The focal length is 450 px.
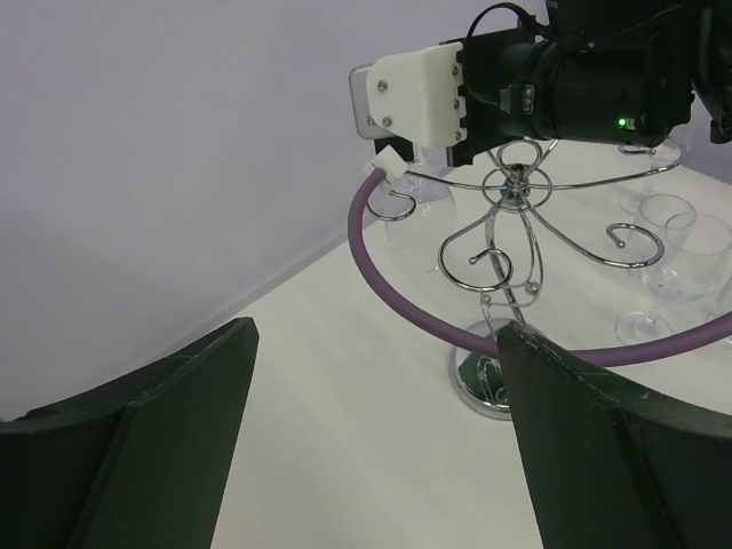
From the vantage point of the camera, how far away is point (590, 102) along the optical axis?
242 mm

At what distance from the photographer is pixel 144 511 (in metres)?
0.08

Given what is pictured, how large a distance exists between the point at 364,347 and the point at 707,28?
546 millimetres

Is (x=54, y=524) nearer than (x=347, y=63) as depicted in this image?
Yes

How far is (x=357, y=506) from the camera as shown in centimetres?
53.2

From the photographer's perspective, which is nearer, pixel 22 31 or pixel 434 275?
pixel 22 31

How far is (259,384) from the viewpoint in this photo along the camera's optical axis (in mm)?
665

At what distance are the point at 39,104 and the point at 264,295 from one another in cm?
41.0

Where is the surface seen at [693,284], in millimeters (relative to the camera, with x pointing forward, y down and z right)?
(636, 13, 463)

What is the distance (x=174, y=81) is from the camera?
1.792 ft

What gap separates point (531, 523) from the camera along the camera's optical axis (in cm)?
48.9

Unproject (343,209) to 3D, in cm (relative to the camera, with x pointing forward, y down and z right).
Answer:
(83.3, -12.2, -5.2)

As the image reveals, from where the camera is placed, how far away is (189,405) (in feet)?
0.32

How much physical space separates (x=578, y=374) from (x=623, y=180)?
81.1cm

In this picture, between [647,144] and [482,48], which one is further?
[482,48]

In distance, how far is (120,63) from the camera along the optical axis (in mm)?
503

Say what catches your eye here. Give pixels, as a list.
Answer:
- purple cable (421, 317)

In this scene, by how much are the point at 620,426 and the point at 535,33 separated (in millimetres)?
296
